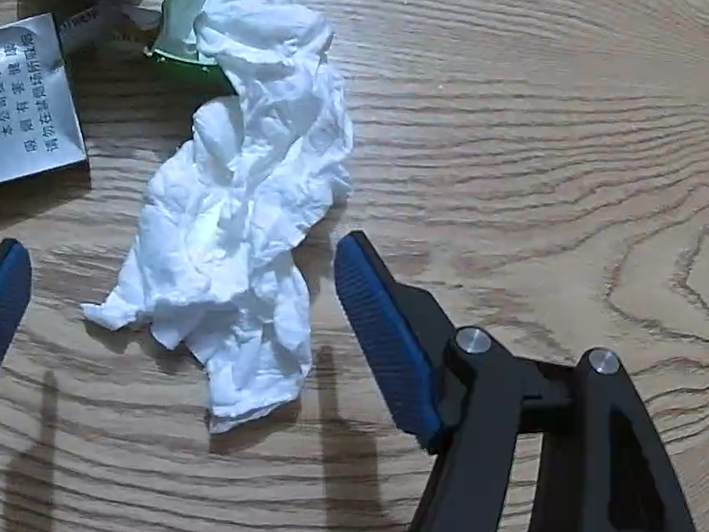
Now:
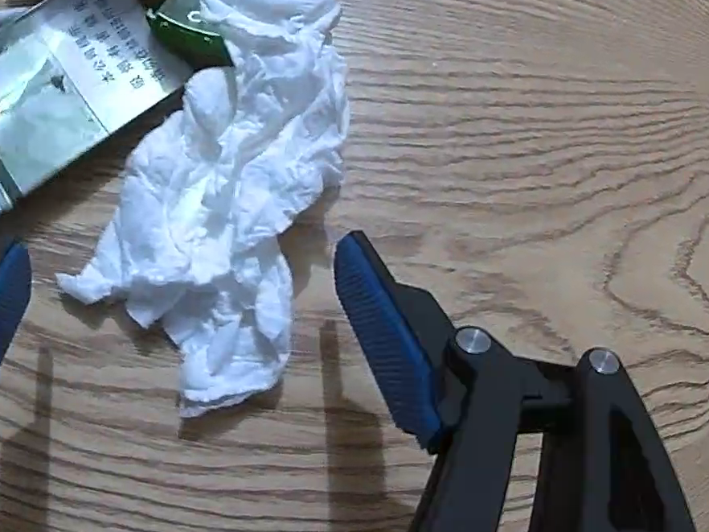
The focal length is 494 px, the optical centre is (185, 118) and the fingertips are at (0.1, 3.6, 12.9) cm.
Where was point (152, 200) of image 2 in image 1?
[169, 225]
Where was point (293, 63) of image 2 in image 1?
[293, 85]
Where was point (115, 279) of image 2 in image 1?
[138, 304]
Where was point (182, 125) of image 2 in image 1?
[193, 153]
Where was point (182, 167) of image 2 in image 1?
[196, 193]
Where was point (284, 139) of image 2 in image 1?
[291, 158]
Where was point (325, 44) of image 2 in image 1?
[321, 64]
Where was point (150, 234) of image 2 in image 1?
[169, 258]
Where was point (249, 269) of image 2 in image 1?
[267, 283]
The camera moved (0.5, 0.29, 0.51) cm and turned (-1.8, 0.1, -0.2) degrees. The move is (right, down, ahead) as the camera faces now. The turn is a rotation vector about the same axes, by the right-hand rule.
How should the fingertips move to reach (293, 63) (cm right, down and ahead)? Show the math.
In image 1: (293, 85)
Lens distortion: small
With the camera's turn undone = (293, 85) rotated by (1.8, -0.1, 0.2) degrees = (293, 70)
Disparity in y = 70 − 63 = 7 px, too small to triangulate
Depth ≈ 13.8 cm
Right of the camera = (x − centre x) × depth / focal length = (293 − 185) × 13.8 / 494 = 3.0 cm
Down from the camera = (y − centre y) × depth / focal length = (63 − 118) × 13.8 / 494 = -1.5 cm
From the fingertips = (right, down, depth) − fingertips = (3.0, -1.5, 13.8) − (0.1, 3.6, 12.9) = (2.9, -5.1, 0.9) cm
Between the fingers? no
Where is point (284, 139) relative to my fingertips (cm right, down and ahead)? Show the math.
In image 1: (291, 158)
Lens distortion: too large to triangulate
Depth ≈ 13.3 cm
Right of the camera = (x − centre x) × depth / focal length = (284 − 185) × 13.3 / 494 = 2.7 cm
Down from the camera = (y − centre y) × depth / focal length = (139 − 118) × 13.3 / 494 = 0.6 cm
From the fingertips = (right, down, depth) − fingertips = (2.7, 0.6, 13.3) − (0.1, 3.6, 12.9) = (2.6, -3.0, 0.4) cm
Between the fingers? no
